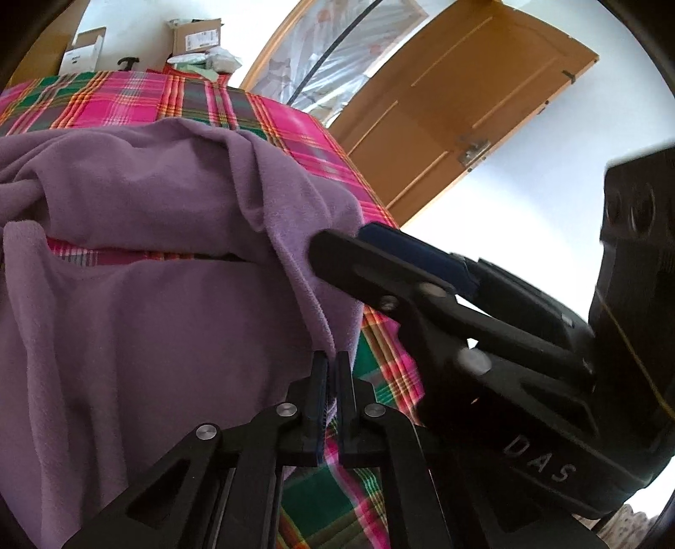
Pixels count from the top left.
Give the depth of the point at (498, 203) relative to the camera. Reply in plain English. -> Close to 111.3 cm.
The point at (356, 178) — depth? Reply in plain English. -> Somewhere near 37.5 cm.
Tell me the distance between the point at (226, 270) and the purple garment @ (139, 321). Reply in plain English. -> About 6.5 cm.
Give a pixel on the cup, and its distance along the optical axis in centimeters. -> No cup in view, so I can't say.
